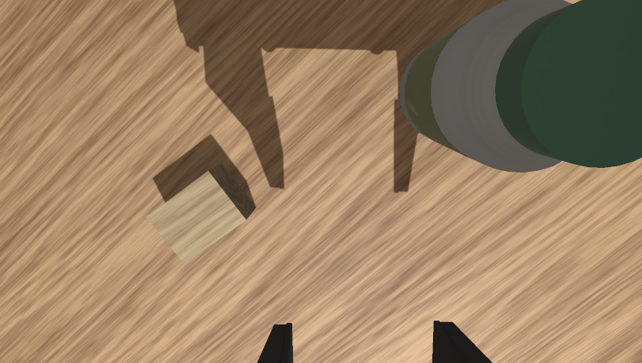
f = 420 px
The real-world distance between the bottle at (534, 85) and the block at (202, 212) is approximately 5 in.
Measured in 3D, the distance from point (375, 43) to point (273, 214) is 3 in.
The camera is separated from point (397, 236) by 8 in.
How much farther the block at (202, 212) is than the bottle at (534, 85) from the camera: 4 in.
Point (107, 122) is at a depth of 8 in.
From the viewpoint of this photo, point (304, 302) is 8 in away.
